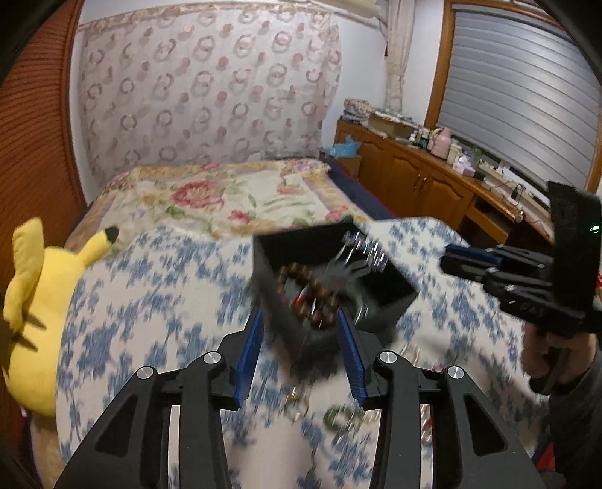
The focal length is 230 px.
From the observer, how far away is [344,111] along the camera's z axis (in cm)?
194.4

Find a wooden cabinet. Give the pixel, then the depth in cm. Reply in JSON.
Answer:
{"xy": [425, 184], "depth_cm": 131.4}

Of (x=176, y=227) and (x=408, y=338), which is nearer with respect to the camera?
(x=408, y=338)

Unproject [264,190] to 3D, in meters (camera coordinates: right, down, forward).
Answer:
(-0.173, -0.309, 1.057)

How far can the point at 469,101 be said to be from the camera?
113.4cm

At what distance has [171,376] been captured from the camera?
6.7 cm

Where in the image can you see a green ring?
(332,414)

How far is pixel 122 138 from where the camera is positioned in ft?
4.219

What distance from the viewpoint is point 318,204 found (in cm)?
100.7

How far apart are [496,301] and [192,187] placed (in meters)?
1.196

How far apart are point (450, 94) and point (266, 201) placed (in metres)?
1.793

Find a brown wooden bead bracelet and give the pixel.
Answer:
(314,297)

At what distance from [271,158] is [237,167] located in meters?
0.885

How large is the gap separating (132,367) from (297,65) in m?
2.183

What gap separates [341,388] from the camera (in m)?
0.181

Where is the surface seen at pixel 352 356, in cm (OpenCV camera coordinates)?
(2.0, 3.8, 8.1)

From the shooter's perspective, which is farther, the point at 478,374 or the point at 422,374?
the point at 478,374

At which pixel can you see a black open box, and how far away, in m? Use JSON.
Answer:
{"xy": [380, 297], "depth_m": 0.254}

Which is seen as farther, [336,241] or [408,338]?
[336,241]

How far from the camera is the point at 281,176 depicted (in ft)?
3.907

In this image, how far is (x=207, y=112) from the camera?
151.2 centimetres

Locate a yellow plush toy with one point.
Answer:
(38, 301)
